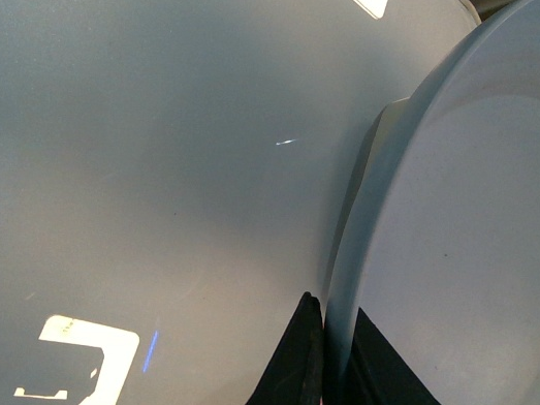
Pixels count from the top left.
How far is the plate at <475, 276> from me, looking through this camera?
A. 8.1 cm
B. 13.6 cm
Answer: B.
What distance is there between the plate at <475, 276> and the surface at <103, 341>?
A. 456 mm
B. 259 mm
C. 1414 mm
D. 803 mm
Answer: B.
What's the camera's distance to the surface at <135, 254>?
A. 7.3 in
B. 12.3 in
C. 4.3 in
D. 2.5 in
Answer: B.
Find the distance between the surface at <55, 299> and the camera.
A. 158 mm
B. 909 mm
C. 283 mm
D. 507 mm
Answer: C.
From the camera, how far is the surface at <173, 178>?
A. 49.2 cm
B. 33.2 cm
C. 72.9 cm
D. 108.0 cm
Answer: B.
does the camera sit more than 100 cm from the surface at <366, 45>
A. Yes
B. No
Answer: B.
